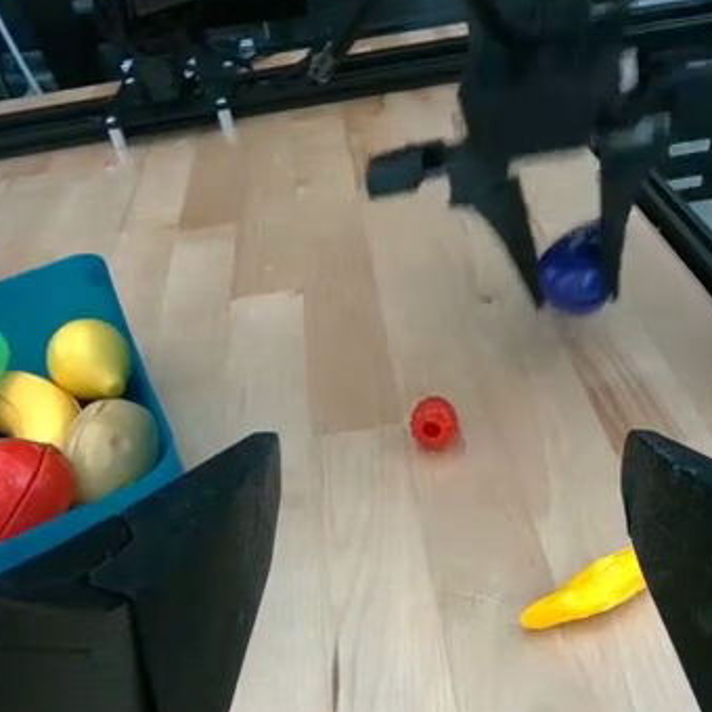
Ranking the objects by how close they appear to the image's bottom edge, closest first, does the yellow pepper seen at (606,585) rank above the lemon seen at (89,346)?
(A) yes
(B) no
A
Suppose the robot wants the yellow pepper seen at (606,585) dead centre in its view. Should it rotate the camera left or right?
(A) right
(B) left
A
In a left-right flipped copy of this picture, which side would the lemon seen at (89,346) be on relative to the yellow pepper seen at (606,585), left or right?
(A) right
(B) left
A
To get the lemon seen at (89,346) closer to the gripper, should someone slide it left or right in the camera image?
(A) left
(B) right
B
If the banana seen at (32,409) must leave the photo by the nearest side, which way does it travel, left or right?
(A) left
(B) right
A
